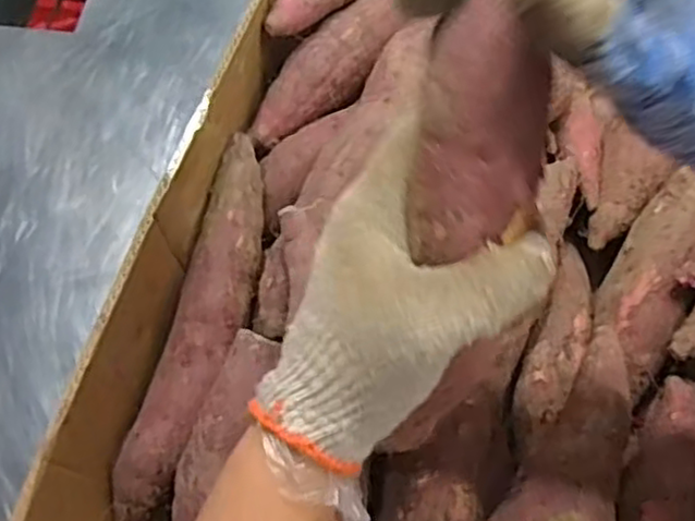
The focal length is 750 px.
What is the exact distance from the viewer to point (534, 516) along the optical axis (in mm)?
351

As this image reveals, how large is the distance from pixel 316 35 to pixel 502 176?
0.278 metres

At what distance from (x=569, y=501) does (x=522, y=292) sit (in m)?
0.155

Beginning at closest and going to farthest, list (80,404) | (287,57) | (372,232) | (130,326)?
(372,232), (80,404), (130,326), (287,57)

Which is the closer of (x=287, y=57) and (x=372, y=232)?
(x=372, y=232)

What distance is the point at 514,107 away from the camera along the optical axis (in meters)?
0.232

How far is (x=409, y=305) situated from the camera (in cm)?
24.2

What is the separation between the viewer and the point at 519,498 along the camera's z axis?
36.4 cm

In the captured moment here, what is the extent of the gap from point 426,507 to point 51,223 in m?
0.436

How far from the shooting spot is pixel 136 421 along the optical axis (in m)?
0.432

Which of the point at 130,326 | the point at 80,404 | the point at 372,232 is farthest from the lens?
the point at 130,326

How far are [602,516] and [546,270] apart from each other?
164mm

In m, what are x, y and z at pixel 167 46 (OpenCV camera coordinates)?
(-0.168, -0.203, 0.709)

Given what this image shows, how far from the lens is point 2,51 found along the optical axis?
2.389 feet

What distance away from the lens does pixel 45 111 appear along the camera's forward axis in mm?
696

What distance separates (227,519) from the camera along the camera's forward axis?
267mm

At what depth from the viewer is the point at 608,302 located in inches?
18.57

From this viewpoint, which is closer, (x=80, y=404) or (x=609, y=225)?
(x=80, y=404)

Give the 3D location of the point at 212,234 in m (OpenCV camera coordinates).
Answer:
(-0.080, -0.017, 0.460)

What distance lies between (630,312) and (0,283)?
1.604ft

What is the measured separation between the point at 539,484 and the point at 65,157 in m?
0.505

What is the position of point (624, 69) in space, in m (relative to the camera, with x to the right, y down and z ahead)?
(0.082, -0.057, 0.214)
